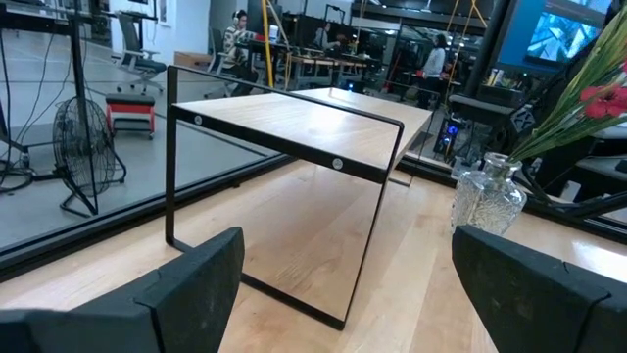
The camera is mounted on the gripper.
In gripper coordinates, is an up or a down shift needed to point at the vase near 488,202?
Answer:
down
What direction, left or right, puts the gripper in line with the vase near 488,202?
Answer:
right
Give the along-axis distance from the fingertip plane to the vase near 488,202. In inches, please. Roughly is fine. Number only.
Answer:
10
